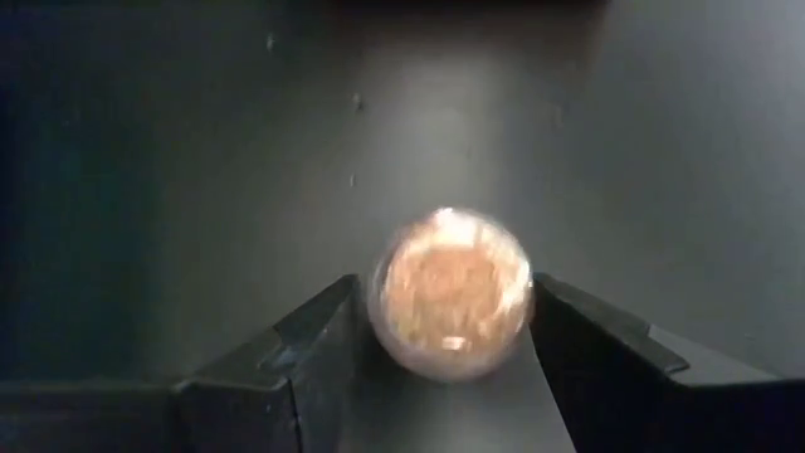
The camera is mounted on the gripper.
The z-distance from the camera to the brownish-amber jar @ column 450, row 292 is 3.9 inches.
In the plane perpendicular to the gripper's axis, the tool must move to align with the brownish-amber jar @ column 450, row 292 by 0.1 inches to the right and 0.2 inches up.
